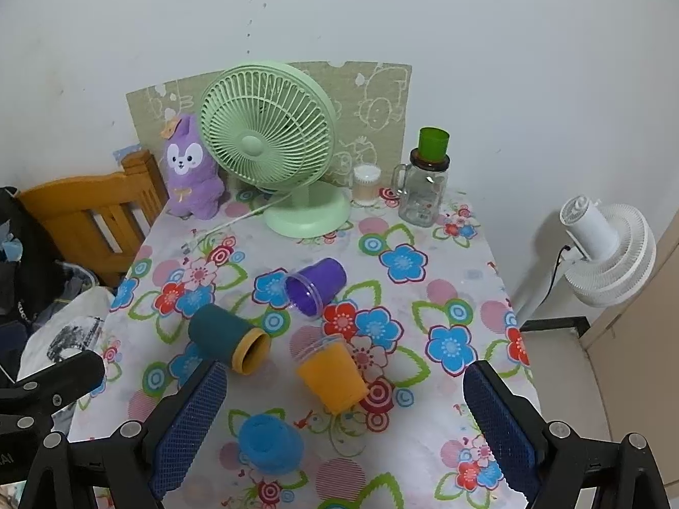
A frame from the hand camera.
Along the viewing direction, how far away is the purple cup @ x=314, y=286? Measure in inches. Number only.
16.3
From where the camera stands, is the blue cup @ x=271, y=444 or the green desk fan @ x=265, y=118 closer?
blue cup
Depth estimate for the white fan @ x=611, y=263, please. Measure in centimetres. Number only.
54.5
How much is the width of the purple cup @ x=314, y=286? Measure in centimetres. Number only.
6.0
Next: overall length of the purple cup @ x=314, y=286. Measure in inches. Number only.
3.7
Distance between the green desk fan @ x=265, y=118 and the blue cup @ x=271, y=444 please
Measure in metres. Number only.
0.377
